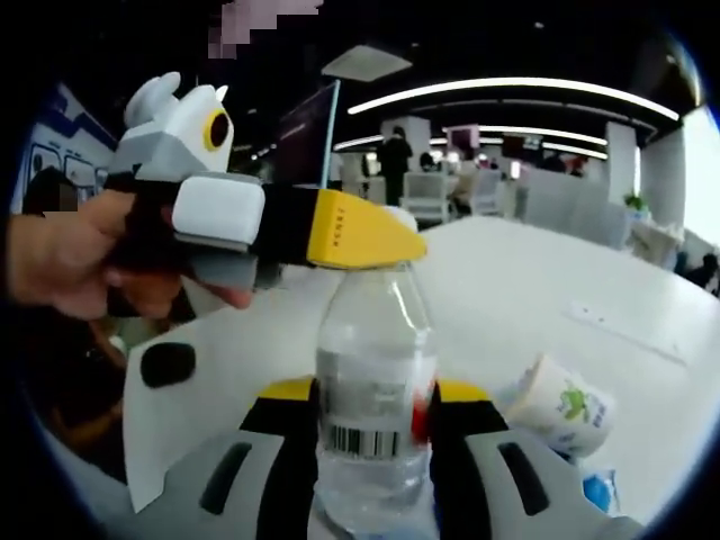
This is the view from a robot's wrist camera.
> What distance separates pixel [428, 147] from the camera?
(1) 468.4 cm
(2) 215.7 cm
(1)
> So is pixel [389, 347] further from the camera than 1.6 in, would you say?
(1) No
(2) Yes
(2)
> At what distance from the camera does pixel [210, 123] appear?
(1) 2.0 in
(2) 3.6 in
(2)
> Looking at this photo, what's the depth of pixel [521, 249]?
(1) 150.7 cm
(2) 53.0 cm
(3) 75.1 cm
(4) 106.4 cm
(2)
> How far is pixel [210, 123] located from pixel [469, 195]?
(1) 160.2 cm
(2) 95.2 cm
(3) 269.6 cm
(3)
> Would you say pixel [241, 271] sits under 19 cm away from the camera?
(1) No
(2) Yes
(2)
